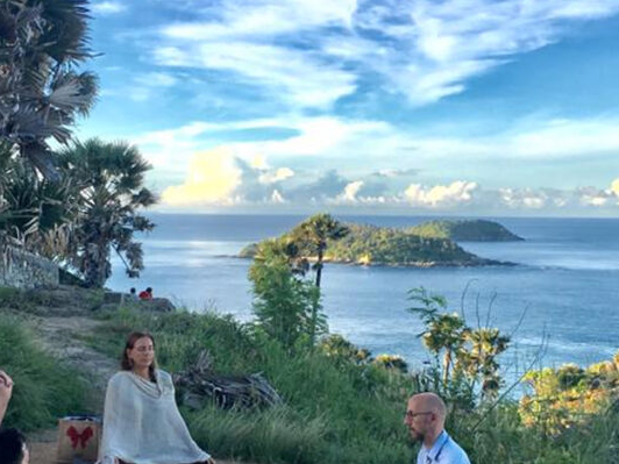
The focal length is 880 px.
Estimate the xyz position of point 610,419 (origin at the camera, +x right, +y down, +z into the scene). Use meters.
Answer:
(3.22, 2.01, 9.56)

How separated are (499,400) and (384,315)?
54209 mm

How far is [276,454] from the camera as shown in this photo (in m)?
8.50

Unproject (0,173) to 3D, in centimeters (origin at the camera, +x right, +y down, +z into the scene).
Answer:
(-366, -69, 1033)

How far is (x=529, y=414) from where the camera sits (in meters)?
9.15

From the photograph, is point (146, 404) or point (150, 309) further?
point (150, 309)

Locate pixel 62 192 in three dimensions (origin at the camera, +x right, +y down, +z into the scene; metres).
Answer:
(-3.20, -0.51, 11.33)

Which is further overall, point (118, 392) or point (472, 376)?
point (472, 376)

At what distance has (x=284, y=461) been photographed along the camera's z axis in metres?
8.46

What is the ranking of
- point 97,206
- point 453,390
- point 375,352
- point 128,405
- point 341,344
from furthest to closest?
point 375,352, point 97,206, point 341,344, point 453,390, point 128,405

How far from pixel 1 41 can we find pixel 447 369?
702cm

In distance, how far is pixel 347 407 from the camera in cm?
1098

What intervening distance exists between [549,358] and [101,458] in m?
44.4

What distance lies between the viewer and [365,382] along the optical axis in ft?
43.6

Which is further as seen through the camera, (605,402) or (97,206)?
(97,206)

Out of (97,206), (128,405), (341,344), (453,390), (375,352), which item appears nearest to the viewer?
(128,405)

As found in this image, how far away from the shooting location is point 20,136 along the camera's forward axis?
11.0 meters

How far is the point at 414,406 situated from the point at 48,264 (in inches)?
707

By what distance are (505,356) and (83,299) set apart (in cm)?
2488

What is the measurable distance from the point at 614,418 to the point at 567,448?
1.25 metres

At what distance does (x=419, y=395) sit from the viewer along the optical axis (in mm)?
5155

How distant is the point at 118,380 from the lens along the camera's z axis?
7.20 metres

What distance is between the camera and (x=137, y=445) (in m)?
7.20
